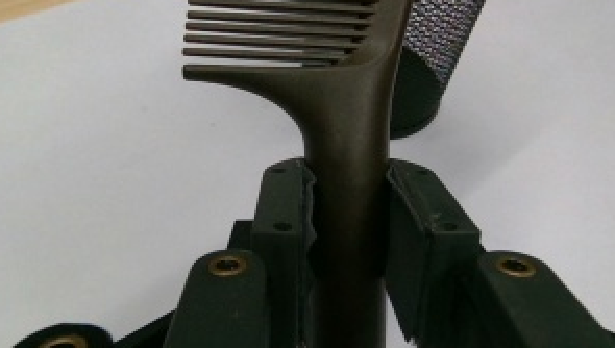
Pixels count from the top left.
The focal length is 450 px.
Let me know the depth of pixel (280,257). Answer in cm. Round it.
7
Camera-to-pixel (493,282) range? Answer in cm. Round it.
7
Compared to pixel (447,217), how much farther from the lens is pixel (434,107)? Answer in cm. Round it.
17
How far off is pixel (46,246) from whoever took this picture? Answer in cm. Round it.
19
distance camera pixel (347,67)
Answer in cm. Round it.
9
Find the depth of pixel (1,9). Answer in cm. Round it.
31
